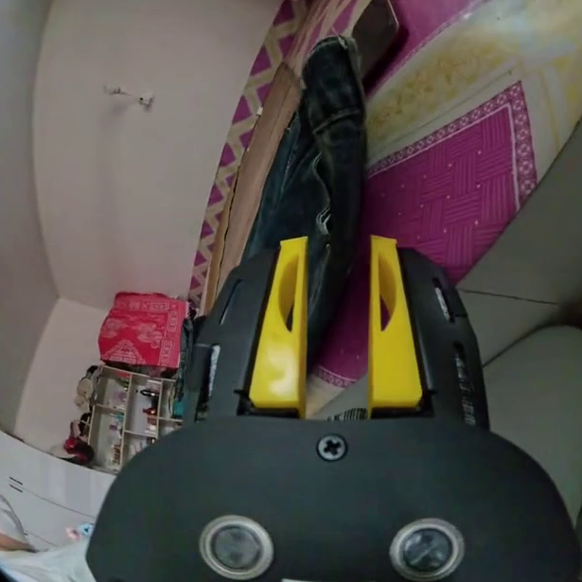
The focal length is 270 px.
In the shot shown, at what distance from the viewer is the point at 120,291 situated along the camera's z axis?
3.751 m

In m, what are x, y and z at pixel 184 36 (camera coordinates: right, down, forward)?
(-1.032, -2.012, 1.515)

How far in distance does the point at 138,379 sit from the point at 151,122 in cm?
318.9

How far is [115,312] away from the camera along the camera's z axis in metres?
3.546

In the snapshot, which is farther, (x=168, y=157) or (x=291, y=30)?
(x=168, y=157)

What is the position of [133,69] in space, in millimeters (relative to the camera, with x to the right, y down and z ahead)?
(-1527, -1820, 1663)

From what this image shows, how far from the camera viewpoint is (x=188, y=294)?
390.6 cm

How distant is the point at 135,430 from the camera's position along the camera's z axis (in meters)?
3.098

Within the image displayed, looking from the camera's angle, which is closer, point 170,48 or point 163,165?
point 170,48

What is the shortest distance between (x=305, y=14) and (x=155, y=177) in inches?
83.16

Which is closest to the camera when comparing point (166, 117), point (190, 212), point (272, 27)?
point (272, 27)

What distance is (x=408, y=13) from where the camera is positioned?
19.3cm

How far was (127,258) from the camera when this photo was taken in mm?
3303

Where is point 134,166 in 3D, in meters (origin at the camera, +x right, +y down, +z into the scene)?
(-1.682, -1.189, 2.385)

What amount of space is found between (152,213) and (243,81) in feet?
5.774

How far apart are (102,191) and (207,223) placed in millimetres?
1308

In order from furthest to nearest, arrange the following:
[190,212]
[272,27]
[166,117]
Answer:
[190,212]
[166,117]
[272,27]

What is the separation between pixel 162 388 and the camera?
11.541 ft

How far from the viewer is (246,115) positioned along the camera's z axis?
2.084 meters

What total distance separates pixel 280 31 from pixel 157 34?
1.087 meters

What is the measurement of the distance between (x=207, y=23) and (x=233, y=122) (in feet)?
3.081

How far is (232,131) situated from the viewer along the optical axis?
2193 mm

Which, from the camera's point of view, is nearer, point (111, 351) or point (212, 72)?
point (212, 72)
